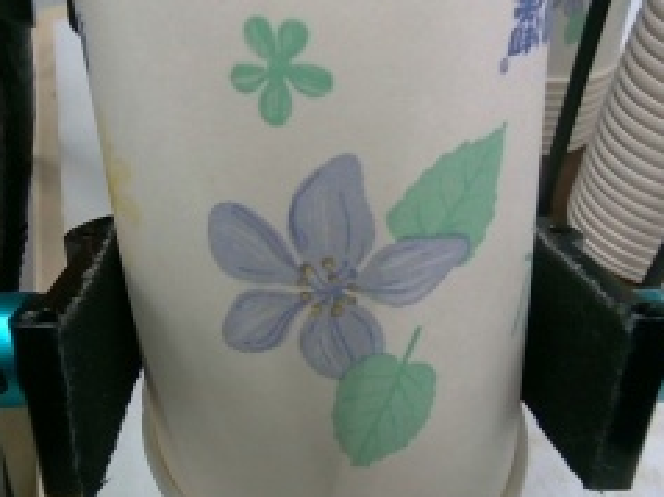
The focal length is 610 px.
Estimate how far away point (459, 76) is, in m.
0.066
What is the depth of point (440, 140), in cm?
6.8
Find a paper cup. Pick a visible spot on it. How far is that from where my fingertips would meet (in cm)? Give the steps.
Where the fingertips would meet: at (316, 334), depth ≈ 11.2 cm
Paper cup: at (315, 87), depth ≈ 6.4 cm
Forward = object depth - fingertip depth = 6.4 - 11.2 = -4.8 cm
Right of the fingertips ≈ -0.4 cm
Down from the fingertips ≈ -3.0 cm
Straight-line distance = √(forward² + right² + down²) = √((-4.8)² + (-0.4)² + (-3.0)²) = 5.7 cm
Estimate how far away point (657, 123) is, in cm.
19.5
